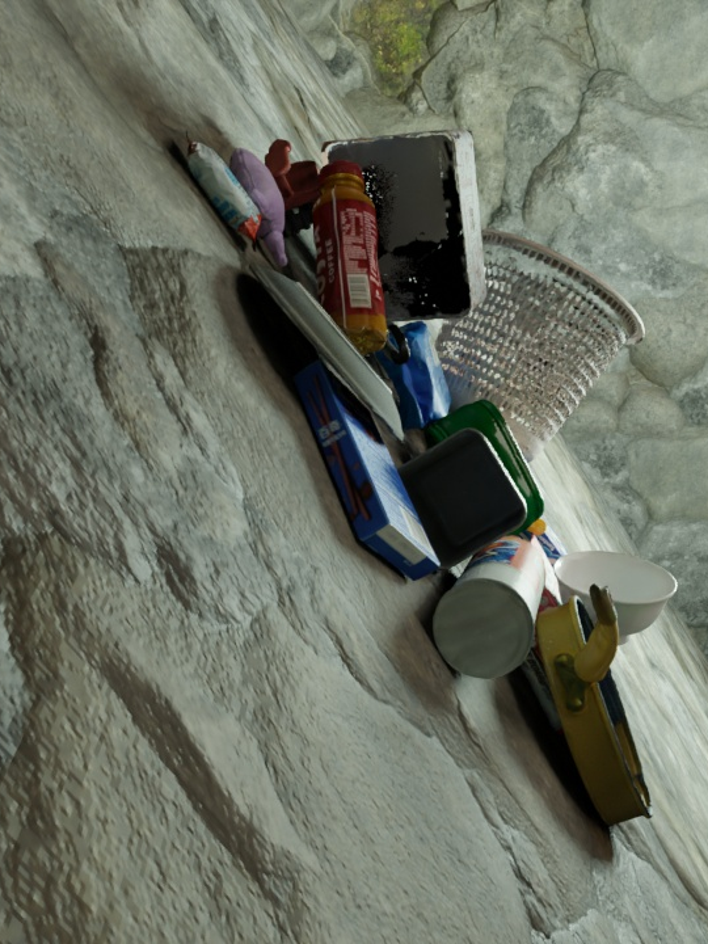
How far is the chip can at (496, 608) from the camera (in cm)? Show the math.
Edges: (500, 539), (500, 677)
Real size parallel to the image plane ≈ 10.7 cm
Size in the image = 677 − 539 = 138 px
Focal length ≈ 1200 px
Depth = focal length × real size ÷ size in the image = 1200 × 10.7 ÷ 138 = 93.0 cm
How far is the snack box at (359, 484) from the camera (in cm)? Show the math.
Edges: (314, 361), (412, 580)
Real size parallel to the image plane ≈ 17.4 cm
Size in the image = √((412 − 314)² + (580 − 361)²) = 240 px
Depth = focal length × real size ÷ size in the image = 1200 × 17.4 ÷ 240 = 87.0 cm
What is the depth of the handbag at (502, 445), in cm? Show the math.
Edges: (441, 418), (542, 516)
Real size parallel to the image plane ≈ 13.2 cm
Size in the image = √((542 − 441)² + (516 − 418)²) = 141 px
Depth = focal length × real size ÷ size in the image = 1200 × 13.2 ÷ 141 = 112.3 cm
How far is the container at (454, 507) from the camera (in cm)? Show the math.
Edges: (428, 448), (484, 548)
Real size parallel to the image plane ≈ 9.5 cm
Size in the image = √((484 − 428)² + (548 − 448)²) = 115 px
Depth = focal length × real size ÷ size in the image = 1200 × 9.5 ÷ 115 = 99.1 cm
